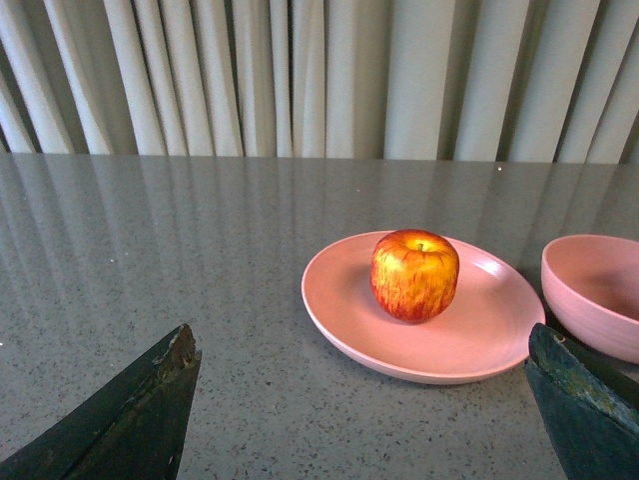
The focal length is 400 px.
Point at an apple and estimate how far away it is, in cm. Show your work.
Position in the image: (415, 262)
Opposite edges: (408, 321), (419, 230)
Span in pixels = sqrt((419 - 408)^2 + (321 - 230)^2) = 92 px
True span: about 7.4 cm
Distance = focal length * true span / span in pixels = 400 * 7.4 / 92 = 32.2 cm
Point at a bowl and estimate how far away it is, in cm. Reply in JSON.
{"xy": [589, 270], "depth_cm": 36.0}
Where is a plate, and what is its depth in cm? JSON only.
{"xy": [475, 340], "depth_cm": 31.1}
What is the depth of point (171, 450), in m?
0.086
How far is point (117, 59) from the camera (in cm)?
63.7
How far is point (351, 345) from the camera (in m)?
0.296
